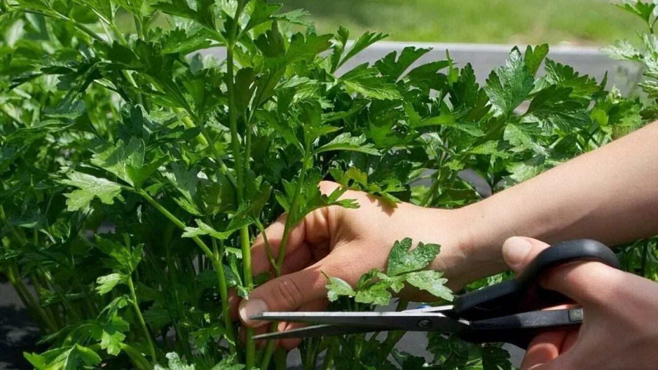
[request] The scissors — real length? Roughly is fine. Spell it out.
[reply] two hundred millimetres
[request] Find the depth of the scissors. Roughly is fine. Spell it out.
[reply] five hundred eighty-seven millimetres
